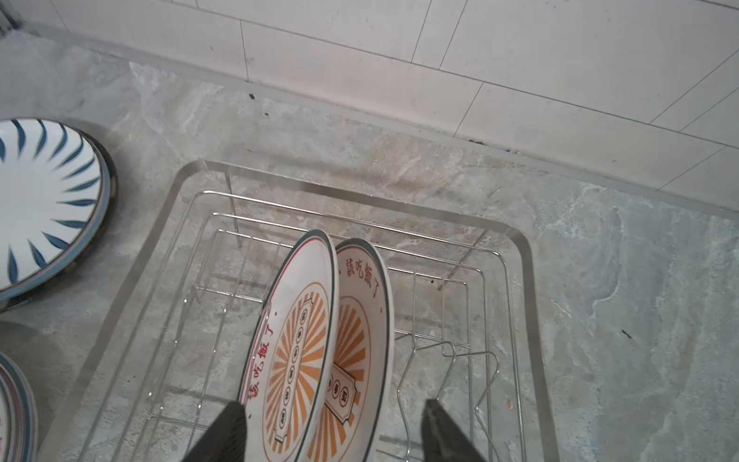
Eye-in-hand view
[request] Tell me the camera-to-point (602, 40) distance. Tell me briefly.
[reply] It's about 0.382 meters away.
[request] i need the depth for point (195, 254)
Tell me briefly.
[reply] I'd say 0.334 meters.
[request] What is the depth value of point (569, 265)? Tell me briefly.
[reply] The depth is 0.425 meters.
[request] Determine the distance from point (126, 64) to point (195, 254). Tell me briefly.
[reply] My estimate is 0.317 meters.
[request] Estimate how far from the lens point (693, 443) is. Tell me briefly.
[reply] Close to 0.360 meters.
